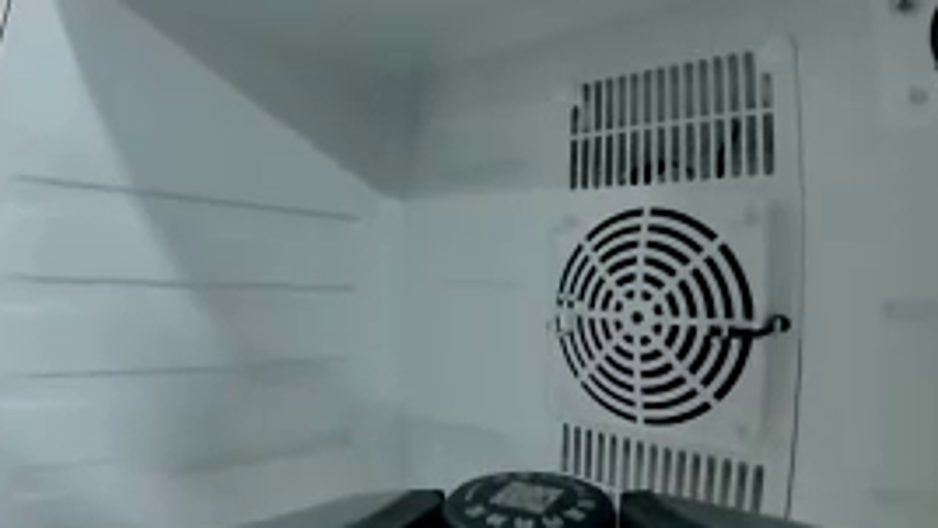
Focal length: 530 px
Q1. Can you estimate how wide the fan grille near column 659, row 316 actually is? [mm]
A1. Looks like 84 mm.

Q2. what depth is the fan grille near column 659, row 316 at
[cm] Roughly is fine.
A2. I'd estimate 19 cm.

